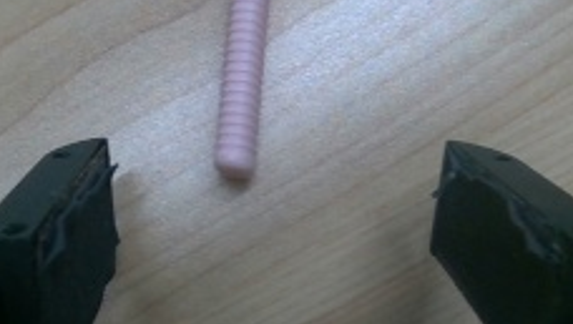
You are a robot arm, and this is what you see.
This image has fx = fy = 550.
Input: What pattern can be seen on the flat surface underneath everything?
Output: Pale streaks of grain
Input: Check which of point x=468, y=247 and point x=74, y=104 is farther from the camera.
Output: I think point x=74, y=104.
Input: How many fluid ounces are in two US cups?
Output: 16 fluid ounces
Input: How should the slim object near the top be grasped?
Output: Pinch it gently across its narrow sides
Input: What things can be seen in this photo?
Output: A pinkish ridged rod, a wooden surface, two dark gripper fingers
